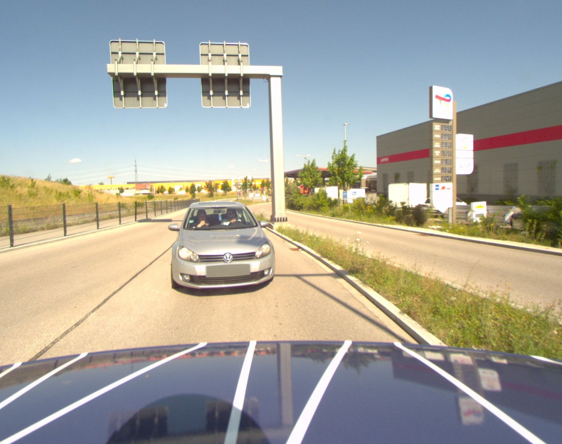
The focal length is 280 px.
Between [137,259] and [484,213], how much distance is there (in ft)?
47.6

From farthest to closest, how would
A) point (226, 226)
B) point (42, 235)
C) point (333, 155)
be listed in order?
point (333, 155) > point (42, 235) > point (226, 226)

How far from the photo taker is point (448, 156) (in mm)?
13375

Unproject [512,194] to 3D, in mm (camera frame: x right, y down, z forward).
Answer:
(18842, -2378, 25200)

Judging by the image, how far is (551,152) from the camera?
2249 cm

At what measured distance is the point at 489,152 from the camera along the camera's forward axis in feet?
87.6

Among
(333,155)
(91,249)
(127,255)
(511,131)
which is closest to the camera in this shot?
(127,255)

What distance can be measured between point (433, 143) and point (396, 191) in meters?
9.90

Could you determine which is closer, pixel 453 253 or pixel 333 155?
pixel 453 253

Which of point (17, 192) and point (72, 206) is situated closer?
point (17, 192)

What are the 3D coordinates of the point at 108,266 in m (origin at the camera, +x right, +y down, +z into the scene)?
(-4.37, 1.12, 6.75)

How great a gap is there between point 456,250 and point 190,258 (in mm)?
7870

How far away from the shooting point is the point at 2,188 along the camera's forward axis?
2327 cm

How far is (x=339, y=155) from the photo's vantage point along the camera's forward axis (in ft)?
71.6

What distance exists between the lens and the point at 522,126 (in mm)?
24022

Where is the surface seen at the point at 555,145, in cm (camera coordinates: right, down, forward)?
(1966, -564, 2219)

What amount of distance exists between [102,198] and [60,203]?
10627 mm

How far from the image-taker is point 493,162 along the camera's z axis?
1043 inches

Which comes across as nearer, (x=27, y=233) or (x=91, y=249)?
(x=91, y=249)

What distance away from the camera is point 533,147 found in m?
23.5

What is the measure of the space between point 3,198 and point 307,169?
2604 cm

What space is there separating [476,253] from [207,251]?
772 cm

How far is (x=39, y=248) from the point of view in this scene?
893 centimetres
